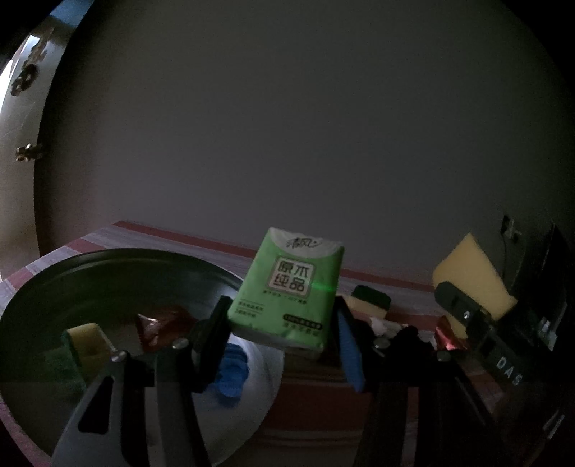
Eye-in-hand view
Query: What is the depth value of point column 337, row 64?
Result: 38.5 centimeters
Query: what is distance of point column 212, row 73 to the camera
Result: 39.6 centimeters
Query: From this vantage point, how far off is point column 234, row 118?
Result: 44.1 centimeters
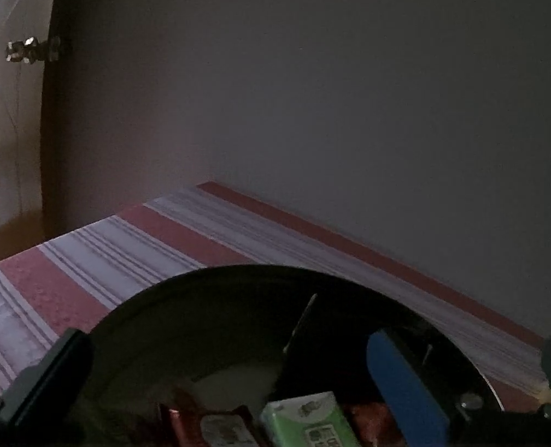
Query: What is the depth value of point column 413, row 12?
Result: 37.9 centimeters
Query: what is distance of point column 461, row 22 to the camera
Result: 35.4 centimeters
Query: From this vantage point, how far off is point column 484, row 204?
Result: 42.2 centimeters
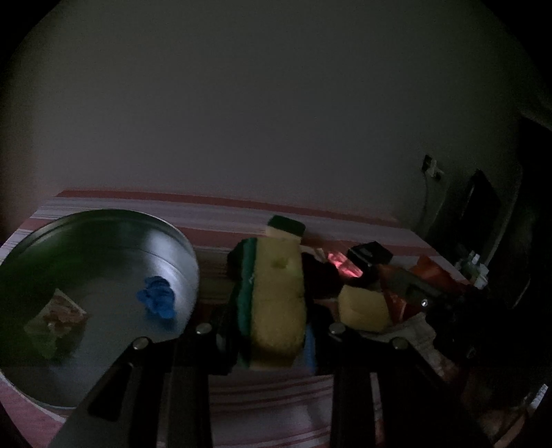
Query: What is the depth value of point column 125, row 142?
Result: 42.0 centimeters
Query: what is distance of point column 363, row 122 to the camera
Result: 55.8 centimeters
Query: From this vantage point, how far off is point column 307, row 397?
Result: 15.9 centimeters
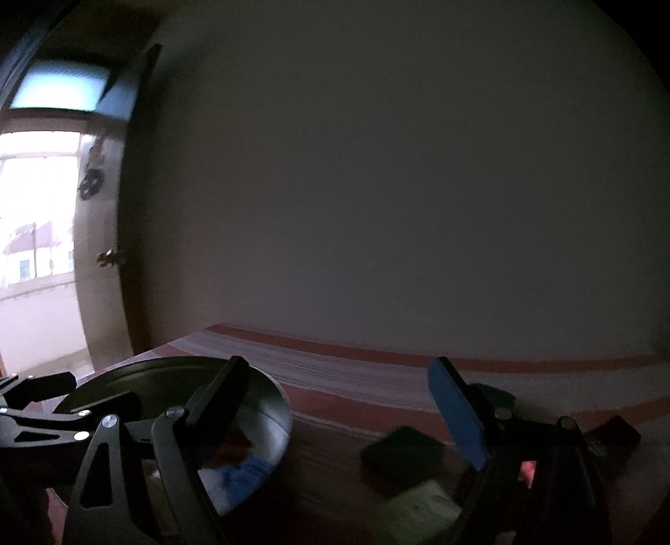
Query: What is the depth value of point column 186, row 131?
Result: 59.0 centimeters
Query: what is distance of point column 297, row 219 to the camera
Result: 51.2 centimeters
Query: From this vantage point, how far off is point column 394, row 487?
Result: 17.1 centimeters
